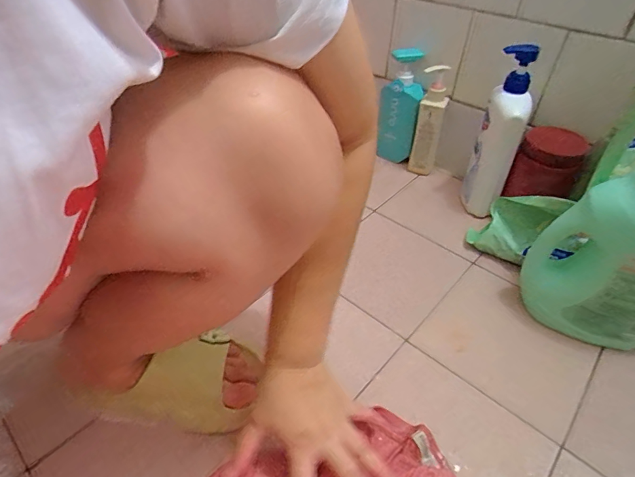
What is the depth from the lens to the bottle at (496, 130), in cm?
64.3
